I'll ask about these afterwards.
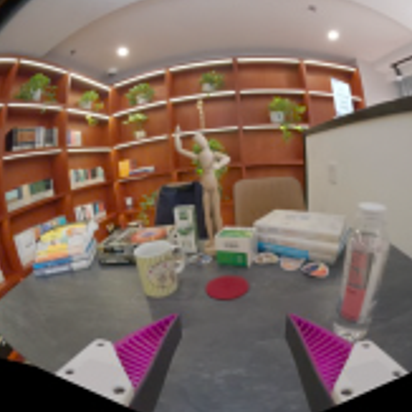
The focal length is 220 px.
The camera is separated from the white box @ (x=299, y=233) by 498 millimeters.
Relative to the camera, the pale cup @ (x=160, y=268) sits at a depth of 407 millimeters.
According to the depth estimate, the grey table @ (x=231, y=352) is 255 millimeters from the camera.
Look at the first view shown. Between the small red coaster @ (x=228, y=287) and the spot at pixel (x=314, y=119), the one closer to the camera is the small red coaster @ (x=228, y=287).
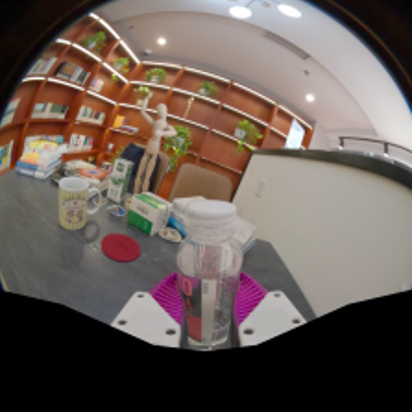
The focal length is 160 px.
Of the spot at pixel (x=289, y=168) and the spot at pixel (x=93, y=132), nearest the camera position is the spot at pixel (x=289, y=168).
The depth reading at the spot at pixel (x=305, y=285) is 354 millimeters.
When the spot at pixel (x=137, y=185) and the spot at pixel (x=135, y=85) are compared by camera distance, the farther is the spot at pixel (x=135, y=85).
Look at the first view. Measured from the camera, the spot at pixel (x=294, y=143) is 2362 millimeters away.
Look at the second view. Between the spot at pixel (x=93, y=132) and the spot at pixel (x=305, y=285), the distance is 2940 millimeters.
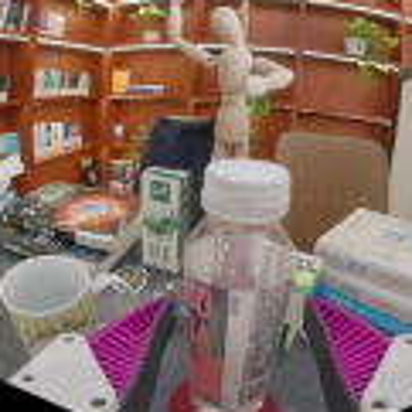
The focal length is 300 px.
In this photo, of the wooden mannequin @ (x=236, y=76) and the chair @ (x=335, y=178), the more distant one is the chair.
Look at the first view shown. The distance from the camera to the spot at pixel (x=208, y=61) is 2235 millimeters.
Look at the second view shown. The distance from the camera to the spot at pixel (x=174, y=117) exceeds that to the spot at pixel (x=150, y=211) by 1756 millimeters.
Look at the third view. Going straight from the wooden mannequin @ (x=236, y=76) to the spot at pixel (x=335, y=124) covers 2068 millimeters.
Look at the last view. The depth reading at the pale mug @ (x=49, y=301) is 233 millimeters.
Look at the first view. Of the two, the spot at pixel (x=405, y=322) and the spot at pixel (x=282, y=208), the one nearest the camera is the spot at pixel (x=405, y=322).
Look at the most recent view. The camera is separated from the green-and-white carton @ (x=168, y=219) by 364 millimeters.
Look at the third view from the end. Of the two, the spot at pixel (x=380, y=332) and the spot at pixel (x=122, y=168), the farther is the spot at pixel (x=122, y=168).
